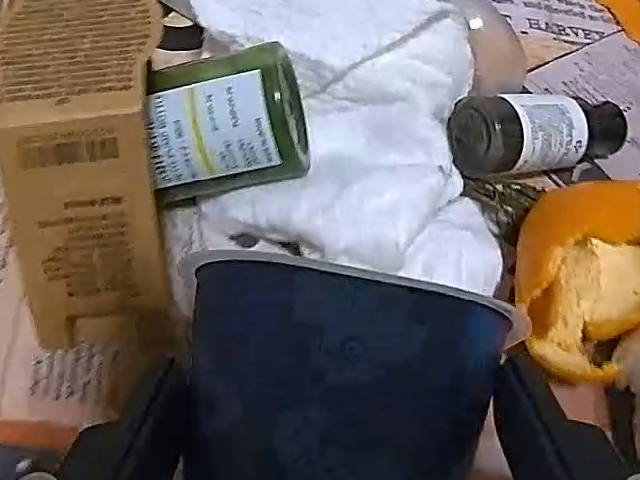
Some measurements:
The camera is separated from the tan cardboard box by 140 mm.
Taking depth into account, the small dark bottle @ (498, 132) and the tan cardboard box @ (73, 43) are 129 mm apart.
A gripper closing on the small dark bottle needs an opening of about 26 mm.
